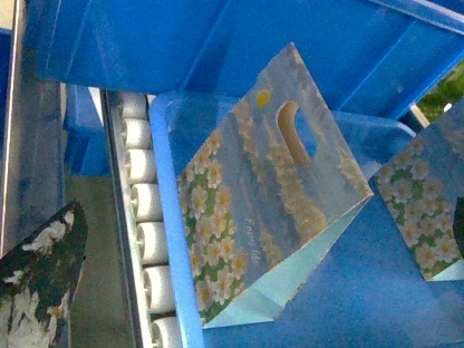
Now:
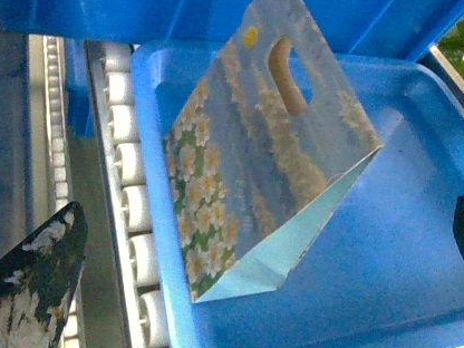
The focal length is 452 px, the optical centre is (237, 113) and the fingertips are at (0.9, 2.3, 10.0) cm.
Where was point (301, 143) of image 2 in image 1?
[305, 189]
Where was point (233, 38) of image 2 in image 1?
[246, 97]
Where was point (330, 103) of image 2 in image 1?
[331, 157]
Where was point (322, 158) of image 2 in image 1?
[323, 202]
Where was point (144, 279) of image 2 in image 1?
[157, 307]
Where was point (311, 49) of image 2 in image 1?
[316, 112]
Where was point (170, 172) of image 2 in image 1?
[182, 210]
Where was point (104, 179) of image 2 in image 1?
[120, 215]
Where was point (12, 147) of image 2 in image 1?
[48, 185]
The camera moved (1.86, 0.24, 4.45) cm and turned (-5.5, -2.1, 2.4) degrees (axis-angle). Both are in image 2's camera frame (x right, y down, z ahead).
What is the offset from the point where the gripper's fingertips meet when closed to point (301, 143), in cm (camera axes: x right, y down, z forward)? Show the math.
Match in image 1: (305, 189)
Lens distortion: small
Corrected for the turn = (305, 189) rotated by (5.5, 2.1, -2.4) degrees = (323, 142)
Parallax in x = 323 - 301 = 22 px
Pixels from centre = 323 - 237 = 86 px
Depth = (focal length × move right - pixels from centre × move ahead) / parallax = (452 × 1.86 - 86 × 4.45) / 22 = (840.72 - 382.7) / 22 = 458.02 / 22 = 20.8 cm
Right of the camera = (x - centre x) × depth / focal length = (301 - 237) × 20.8 / 452 = 2.9 cm
Down from the camera = (y - centre y) × depth / focal length = (143 - 113) × 20.8 / 452 = 1.4 cm
From the fingertips = (right, down, depth) - fingertips = (2.9, 1.4, 20.8) - (0.9, 2.3, 10.0) = (2.0, -0.9, 10.8) cm
Would the fingertips close on that exact spot? no
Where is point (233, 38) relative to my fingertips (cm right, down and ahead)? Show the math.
Match in image 1: (246, 97)
Lens distortion: small
Corrected for the turn = (246, 97) rotated by (5.5, 2.1, -2.4) degrees = (261, 53)
Parallax in x = 261 - 233 = 28 px
Pixels from centre = 261 - 237 = 24 px
Depth = (focal length × move right - pixels from centre × move ahead) / parallax = (452 × 1.86 - 24 × 4.45) / 28 = (840.72 - 106.8) / 28 = 733.92 / 28 = 26.2 cm
Right of the camera = (x - centre x) × depth / focal length = (233 - 237) × 26.2 / 452 = -0.2 cm
Down from the camera = (y - centre y) × depth / focal length = (38 - 113) × 26.2 / 452 = -4.3 cm
From the fingertips = (right, down, depth) - fingertips = (-0.2, -4.3, 26.2) - (0.9, 2.3, 10.0) = (-1.1, -6.6, 16.2) cm
Would the fingertips close on that exact spot? no
